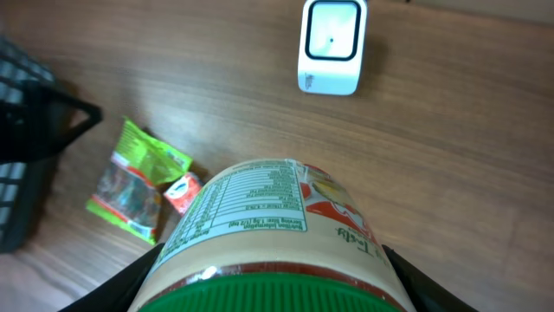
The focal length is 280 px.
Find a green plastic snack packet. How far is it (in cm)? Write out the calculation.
Position in the image: (149, 164)
Endpoints: (119, 225), (158, 140)
Size in the image = √((158 − 119)² + (225 − 140)²) = 94 px
Actual size ≈ 14.9 cm
Distance from the camera = focal length × actual size ÷ size in the image = 280 × 14.9 ÷ 94 = 44.4 cm
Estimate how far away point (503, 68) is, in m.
0.425
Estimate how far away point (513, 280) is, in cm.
36.2
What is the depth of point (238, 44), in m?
0.503
